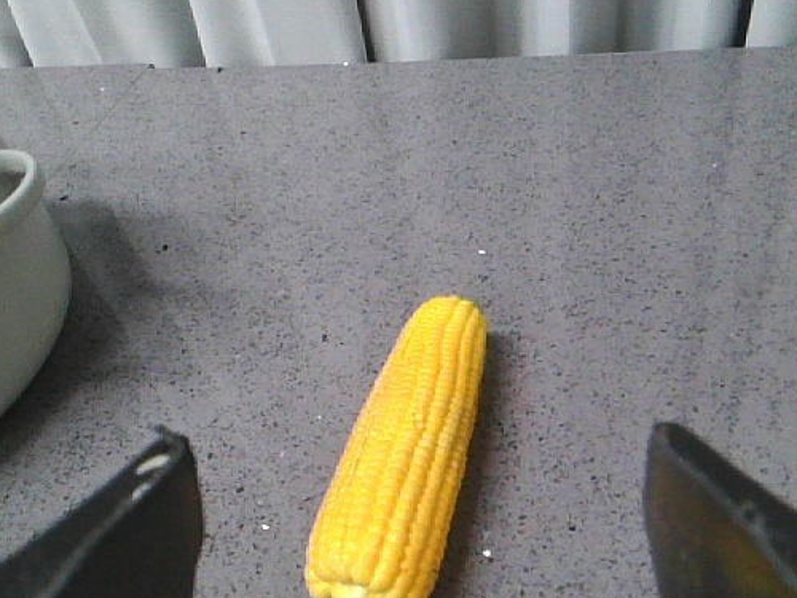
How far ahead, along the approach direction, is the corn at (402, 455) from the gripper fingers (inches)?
6.4
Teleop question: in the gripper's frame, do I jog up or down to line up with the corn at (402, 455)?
down
